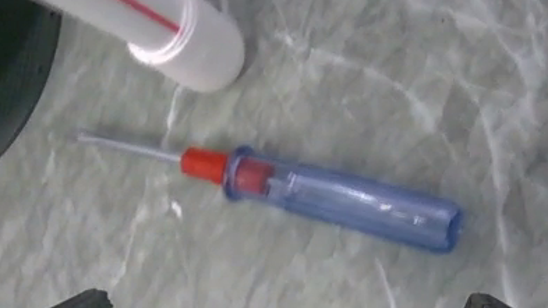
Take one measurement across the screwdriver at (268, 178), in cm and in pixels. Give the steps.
Real span ≈ 1.8 cm
Edge pixels: (263, 202), (274, 159)
Span in the image = sqrt((274 - 263)^2 + (202 - 159)^2) = 44 px
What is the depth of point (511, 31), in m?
0.226
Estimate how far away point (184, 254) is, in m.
0.277
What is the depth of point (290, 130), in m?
0.259
